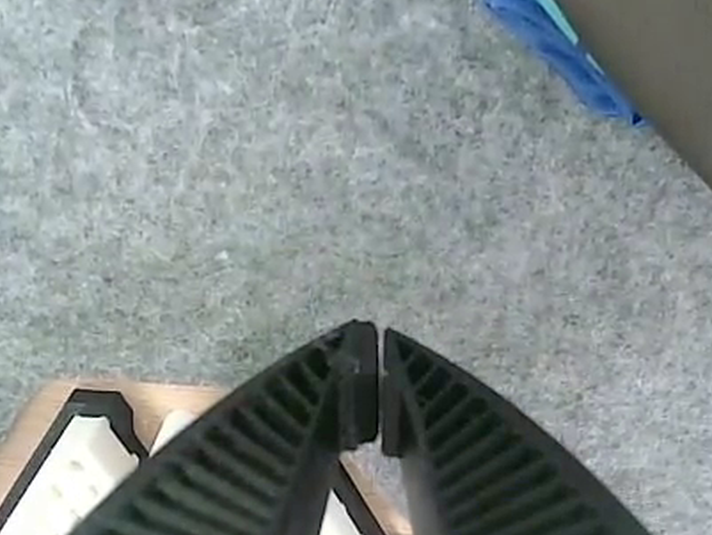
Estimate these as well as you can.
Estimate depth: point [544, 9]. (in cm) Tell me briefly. Measured from the camera, point [544, 9] is 17.1 cm away.
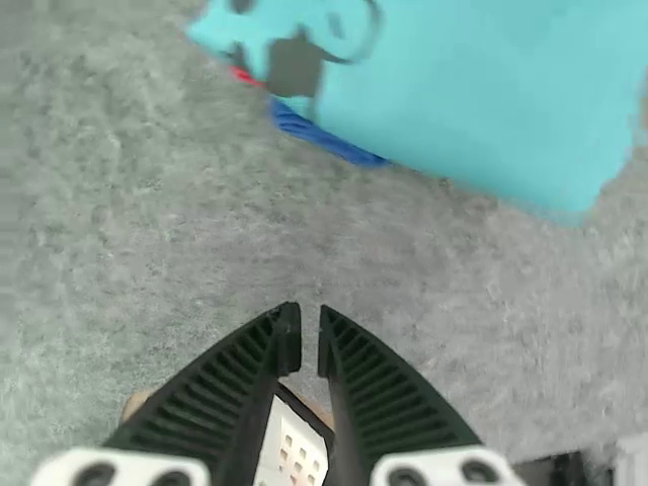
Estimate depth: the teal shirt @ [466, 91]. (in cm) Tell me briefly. Measured from the camera, the teal shirt @ [466, 91] is 14.9 cm away.
